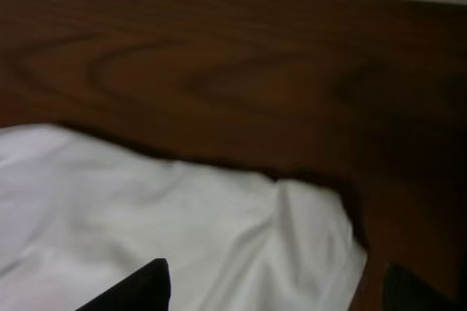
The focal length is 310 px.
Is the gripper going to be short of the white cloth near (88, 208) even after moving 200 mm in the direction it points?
no
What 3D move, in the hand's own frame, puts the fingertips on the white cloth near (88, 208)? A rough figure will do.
17 cm to the left; 7 cm down; 16 cm forward
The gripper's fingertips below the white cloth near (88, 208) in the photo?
yes
